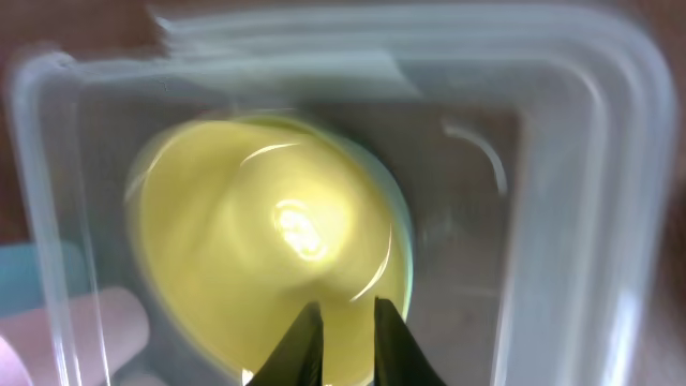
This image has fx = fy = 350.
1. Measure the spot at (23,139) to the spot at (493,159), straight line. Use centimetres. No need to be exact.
~39cm
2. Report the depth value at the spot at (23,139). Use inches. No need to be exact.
I'd say 12in.
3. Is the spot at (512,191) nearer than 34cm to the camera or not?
yes
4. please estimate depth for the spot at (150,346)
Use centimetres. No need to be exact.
Its depth is about 28cm.
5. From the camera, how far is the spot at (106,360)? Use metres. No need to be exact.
0.24m or so.
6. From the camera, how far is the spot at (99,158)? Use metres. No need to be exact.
Roughly 0.27m.
